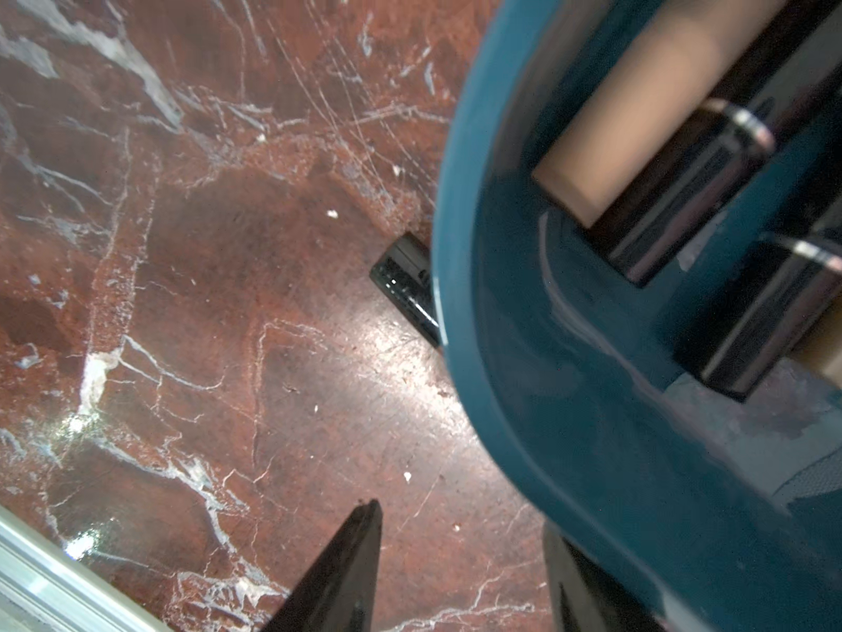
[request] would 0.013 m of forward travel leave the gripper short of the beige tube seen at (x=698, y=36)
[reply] yes
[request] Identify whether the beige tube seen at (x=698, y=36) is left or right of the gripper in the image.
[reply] right
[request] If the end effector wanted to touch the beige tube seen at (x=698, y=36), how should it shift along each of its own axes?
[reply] 0.049 m right, 0.104 m up, 0.029 m forward
